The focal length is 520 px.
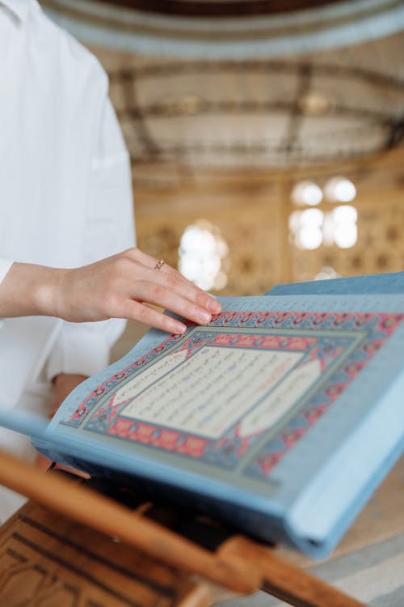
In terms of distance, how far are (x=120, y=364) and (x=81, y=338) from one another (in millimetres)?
385

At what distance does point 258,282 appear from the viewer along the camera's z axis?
221 inches

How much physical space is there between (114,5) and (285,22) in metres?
1.16

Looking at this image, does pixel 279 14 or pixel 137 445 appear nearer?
pixel 137 445

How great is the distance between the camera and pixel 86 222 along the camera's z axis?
1060 millimetres

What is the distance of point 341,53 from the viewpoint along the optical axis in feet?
11.8

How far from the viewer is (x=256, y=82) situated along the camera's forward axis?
3.88 metres

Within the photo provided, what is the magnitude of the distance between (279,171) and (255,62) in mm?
1987

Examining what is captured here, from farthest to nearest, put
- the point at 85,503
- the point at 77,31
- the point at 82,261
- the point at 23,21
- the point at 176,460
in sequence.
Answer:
the point at 77,31 > the point at 82,261 > the point at 23,21 > the point at 176,460 > the point at 85,503

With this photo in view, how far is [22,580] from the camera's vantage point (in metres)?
0.41

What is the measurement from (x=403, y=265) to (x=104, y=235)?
4.40 metres

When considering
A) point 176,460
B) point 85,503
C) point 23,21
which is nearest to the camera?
point 85,503

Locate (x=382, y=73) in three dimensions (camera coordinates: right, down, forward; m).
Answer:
(1.30, -1.66, 3.75)

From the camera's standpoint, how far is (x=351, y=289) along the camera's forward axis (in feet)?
1.72

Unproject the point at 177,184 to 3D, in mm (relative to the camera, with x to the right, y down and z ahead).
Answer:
(-282, -1354, 5938)

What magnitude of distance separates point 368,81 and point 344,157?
1383mm

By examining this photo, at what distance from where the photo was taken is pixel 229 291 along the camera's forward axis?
5.75 metres

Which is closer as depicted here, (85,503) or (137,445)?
(85,503)

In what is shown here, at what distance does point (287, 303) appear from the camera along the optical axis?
0.54 m

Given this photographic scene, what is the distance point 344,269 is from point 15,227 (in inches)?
185

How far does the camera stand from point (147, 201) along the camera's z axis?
6129 mm

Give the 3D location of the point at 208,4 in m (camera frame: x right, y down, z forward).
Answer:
(0.05, -2.00, 3.48)
